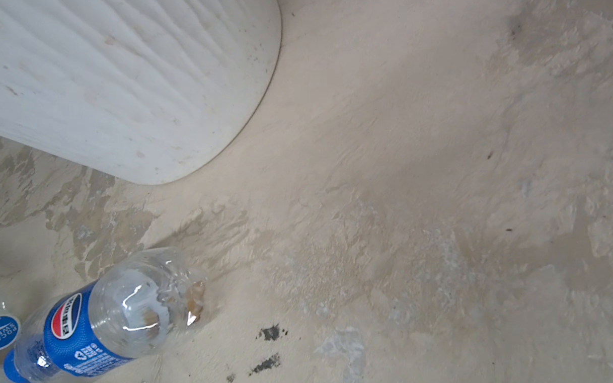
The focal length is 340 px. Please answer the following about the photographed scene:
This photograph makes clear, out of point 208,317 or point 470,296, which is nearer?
point 470,296

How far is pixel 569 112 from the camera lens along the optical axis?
174 millimetres

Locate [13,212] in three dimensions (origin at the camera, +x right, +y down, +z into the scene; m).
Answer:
(-0.327, 0.026, 0.434)

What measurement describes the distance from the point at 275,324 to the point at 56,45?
183 mm

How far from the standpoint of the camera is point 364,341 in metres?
0.19

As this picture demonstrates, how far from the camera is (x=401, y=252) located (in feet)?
0.64

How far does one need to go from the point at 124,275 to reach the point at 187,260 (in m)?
0.06

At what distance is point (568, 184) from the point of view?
162 millimetres

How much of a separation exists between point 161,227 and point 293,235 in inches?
5.12

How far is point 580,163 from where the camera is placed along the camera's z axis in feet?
0.53

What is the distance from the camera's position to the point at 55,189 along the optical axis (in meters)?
0.41

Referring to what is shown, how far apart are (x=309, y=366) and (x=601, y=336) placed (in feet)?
0.50

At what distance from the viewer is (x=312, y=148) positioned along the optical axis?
254mm

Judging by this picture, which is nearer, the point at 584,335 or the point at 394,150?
the point at 584,335

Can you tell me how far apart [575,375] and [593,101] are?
13.4 centimetres

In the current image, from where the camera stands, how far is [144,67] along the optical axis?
0.22 meters

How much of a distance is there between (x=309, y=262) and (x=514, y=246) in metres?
0.12

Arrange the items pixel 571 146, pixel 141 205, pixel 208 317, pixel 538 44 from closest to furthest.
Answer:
1. pixel 571 146
2. pixel 538 44
3. pixel 208 317
4. pixel 141 205

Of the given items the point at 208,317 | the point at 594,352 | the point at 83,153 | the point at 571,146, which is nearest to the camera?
the point at 594,352

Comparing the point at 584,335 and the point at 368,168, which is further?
the point at 368,168

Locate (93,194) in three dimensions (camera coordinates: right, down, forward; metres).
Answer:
(-0.206, 0.005, 0.369)

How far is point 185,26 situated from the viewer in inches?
8.98

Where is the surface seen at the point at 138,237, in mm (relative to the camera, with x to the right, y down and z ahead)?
(-142, 39, 314)
